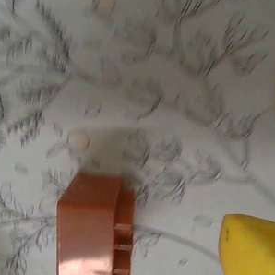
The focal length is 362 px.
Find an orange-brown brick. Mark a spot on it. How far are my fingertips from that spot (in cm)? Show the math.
Where the fingertips would meet: at (99, 234), depth ≈ 9.3 cm
Orange-brown brick: at (90, 245), depth ≈ 11.8 cm
Forward = object depth − fingertip depth = 11.8 − 9.3 = 2.5 cm
Right of the fingertips ≈ -0.3 cm
Down from the fingertips ≈ 1.3 cm
Straight-line distance = √(forward² + right² + down²) = √(2.5² + (-0.3)² + 1.3²) = 2.8 cm
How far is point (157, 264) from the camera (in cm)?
14.7
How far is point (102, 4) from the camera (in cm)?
14.0
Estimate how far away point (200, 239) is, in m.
0.143
